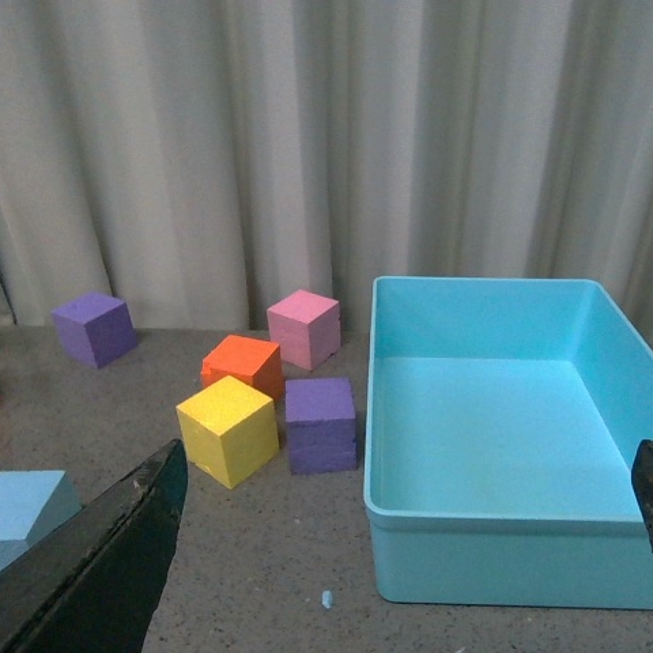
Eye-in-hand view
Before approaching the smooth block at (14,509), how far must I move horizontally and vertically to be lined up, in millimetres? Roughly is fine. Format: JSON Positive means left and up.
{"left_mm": 237, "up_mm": -213}

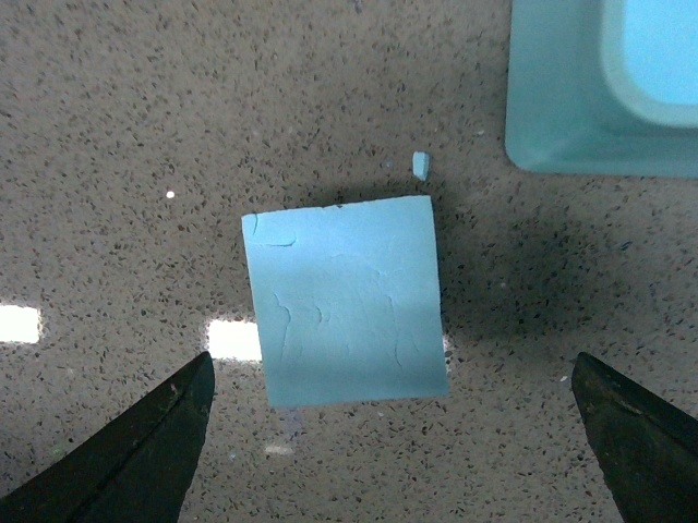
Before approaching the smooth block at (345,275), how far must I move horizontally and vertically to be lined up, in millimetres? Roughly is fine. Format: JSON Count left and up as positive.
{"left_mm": 9, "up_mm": 3}

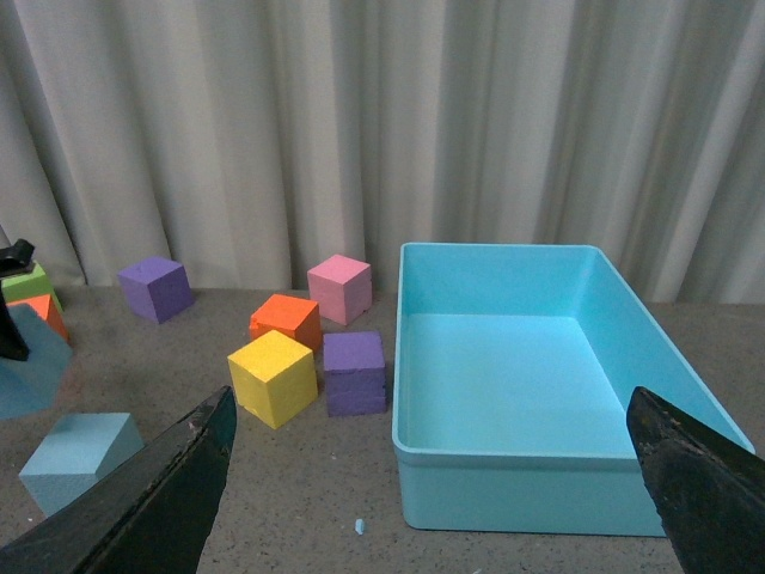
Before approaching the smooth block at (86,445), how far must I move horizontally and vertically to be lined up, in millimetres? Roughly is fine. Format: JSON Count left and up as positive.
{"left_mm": 237, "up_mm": -213}

